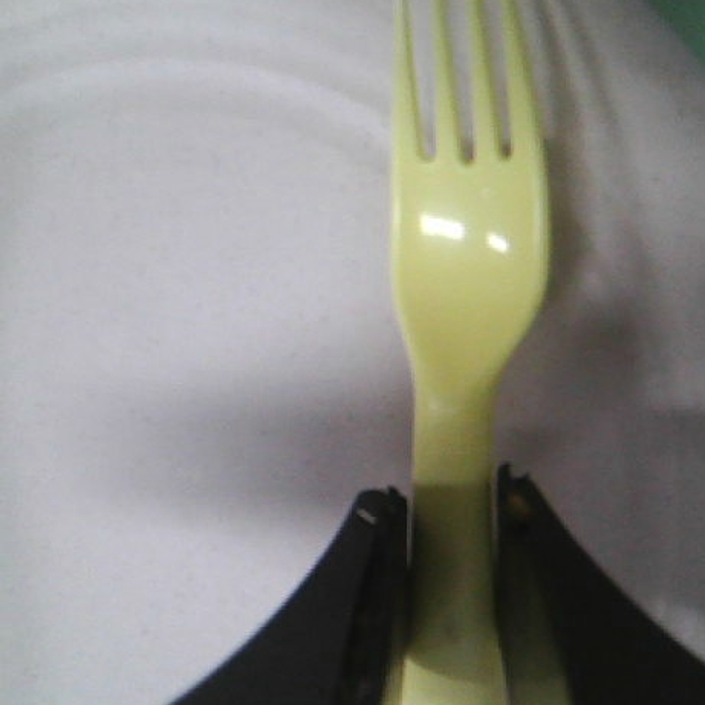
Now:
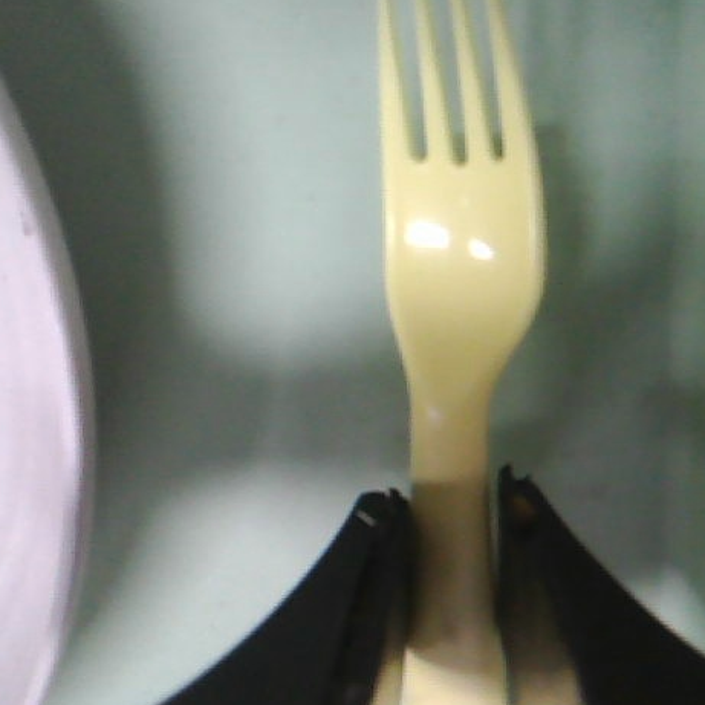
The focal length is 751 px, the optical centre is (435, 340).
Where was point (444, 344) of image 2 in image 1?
moved
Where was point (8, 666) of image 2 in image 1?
out of view
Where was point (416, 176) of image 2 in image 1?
moved
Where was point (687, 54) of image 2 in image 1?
out of view
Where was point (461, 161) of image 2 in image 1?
moved
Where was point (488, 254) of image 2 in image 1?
moved
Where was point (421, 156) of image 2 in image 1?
moved
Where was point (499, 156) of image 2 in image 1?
moved
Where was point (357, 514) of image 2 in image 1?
on the gripper
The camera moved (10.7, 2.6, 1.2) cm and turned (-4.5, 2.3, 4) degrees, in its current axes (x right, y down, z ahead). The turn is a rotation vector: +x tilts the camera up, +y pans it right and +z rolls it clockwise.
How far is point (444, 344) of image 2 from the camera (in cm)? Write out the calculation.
Match in image 1: it moved, so can't triangulate
Depth ≈ 10.9 cm
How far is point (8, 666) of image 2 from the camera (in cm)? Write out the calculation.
Match in image 1: out of view, so can't triangulate
Depth ≈ 12.5 cm
